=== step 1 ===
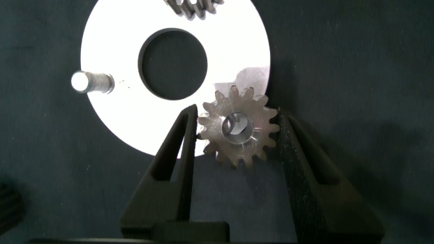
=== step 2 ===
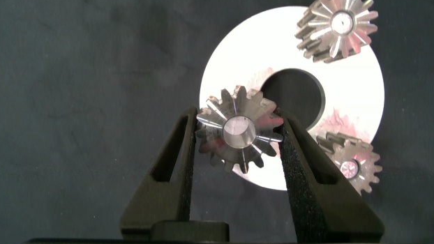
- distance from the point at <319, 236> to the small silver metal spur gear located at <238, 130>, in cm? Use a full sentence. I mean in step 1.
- The actual distance between the point at <319, 236> and the small silver metal spur gear located at <238, 130> is close to 5.9 centimetres.
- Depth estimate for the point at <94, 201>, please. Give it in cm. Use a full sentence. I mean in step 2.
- Relative to the camera, the point at <94, 201> sits at a depth of 19.2 centimetres.
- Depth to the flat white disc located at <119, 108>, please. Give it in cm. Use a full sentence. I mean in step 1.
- The flat white disc located at <119, 108> lies at roughly 16.7 centimetres from the camera.
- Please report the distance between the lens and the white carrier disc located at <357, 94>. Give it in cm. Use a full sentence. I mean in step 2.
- The white carrier disc located at <357, 94> is at a depth of 16.7 centimetres.
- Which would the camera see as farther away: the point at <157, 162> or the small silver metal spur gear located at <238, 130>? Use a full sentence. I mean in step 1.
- Measured from the camera, the farther of the point at <157, 162> and the small silver metal spur gear located at <238, 130> is the small silver metal spur gear located at <238, 130>.
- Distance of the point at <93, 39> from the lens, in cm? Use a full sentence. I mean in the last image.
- From the lens, the point at <93, 39> is about 17.4 centimetres away.
